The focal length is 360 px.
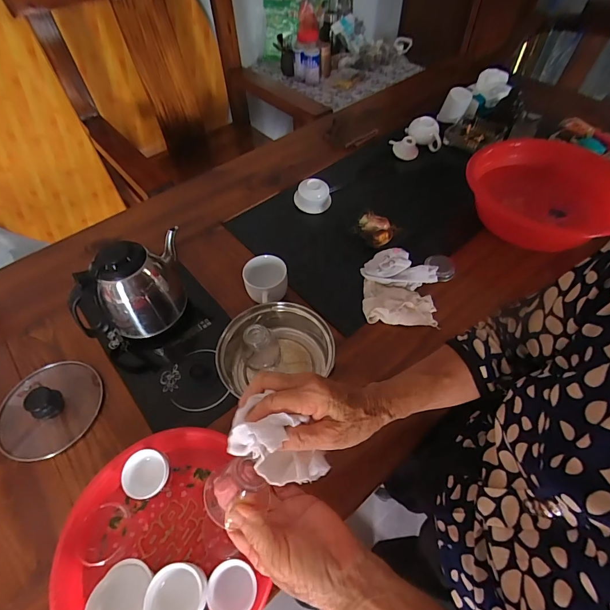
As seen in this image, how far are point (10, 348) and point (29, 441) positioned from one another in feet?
0.586

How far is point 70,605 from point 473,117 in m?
1.255

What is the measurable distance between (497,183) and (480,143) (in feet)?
0.700

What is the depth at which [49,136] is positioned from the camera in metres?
1.295

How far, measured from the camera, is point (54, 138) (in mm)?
1305

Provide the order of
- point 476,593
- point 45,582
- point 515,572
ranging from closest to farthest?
point 515,572 → point 476,593 → point 45,582

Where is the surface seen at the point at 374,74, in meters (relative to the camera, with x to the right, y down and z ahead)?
(0.312, -1.027, 1.600)

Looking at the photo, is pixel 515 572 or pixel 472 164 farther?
pixel 472 164

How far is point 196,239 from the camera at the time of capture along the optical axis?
73.7 centimetres

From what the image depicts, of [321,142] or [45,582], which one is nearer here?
[45,582]

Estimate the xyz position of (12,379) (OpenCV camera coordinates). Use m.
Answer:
(-0.476, 0.122, 0.579)

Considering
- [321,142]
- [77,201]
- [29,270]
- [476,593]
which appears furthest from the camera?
[77,201]

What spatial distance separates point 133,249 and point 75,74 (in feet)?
3.227

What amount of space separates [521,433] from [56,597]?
1.670ft

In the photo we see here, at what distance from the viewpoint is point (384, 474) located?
49.0 centimetres

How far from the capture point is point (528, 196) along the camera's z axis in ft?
2.517

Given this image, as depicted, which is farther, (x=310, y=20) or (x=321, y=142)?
(x=310, y=20)

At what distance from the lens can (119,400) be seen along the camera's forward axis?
54.1cm

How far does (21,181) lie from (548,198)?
1.690 metres

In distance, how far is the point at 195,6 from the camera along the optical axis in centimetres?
128.1

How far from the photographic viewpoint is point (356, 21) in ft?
5.594

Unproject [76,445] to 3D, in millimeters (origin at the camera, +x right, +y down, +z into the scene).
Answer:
(-328, 203, 511)

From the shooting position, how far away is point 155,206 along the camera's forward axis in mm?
787
